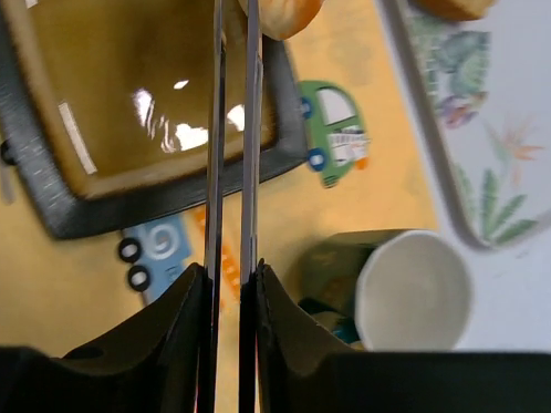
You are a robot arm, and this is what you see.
- In three-dimensional space, how far apart are the surface at (31, 99) and the surface at (24, 119)?
- The straight-line distance between the surface at (31, 99) and the surface at (24, 119) is 0.014 metres.
- Is the surface at (21, 213) nearer to the point the photo was taken from than the surface at (403, 152)? Reply YES or NO.
- YES
- Say the depth of the surface at (31, 99).
- The distance from the camera to the surface at (31, 99) is 0.268 metres.
- How far from the camera would you say the surface at (494, 278) is?
- The distance from the camera to the surface at (494, 278) is 0.422 metres.
- Would you say the surface at (226, 322) or the surface at (24, 119) is farther from the camera?
- Of the two, the surface at (226, 322) and the surface at (24, 119), the farther is the surface at (226, 322).
- How far back from the lens is the surface at (182, 137)?
- The camera is separated from the surface at (182, 137) by 0.310 metres.
